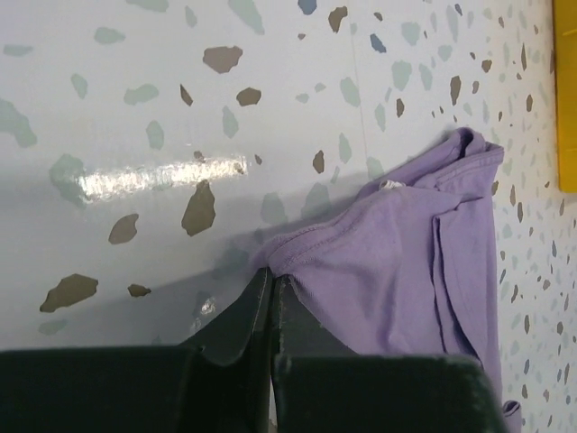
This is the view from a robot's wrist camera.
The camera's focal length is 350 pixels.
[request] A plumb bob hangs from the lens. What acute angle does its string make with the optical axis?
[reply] ~35 degrees
